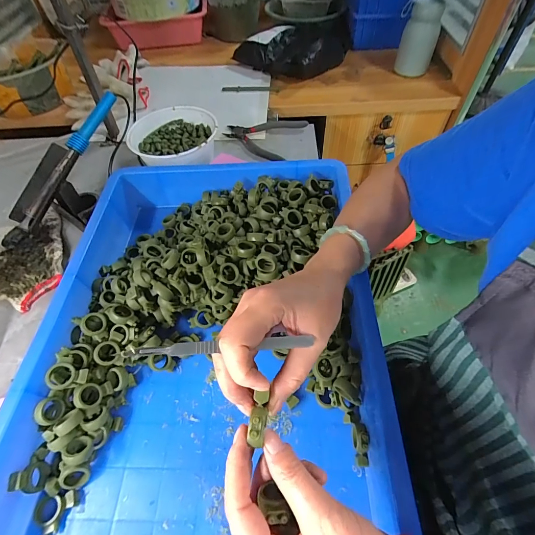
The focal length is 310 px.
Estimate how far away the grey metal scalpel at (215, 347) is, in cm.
22.5
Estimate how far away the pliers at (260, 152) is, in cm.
67.8
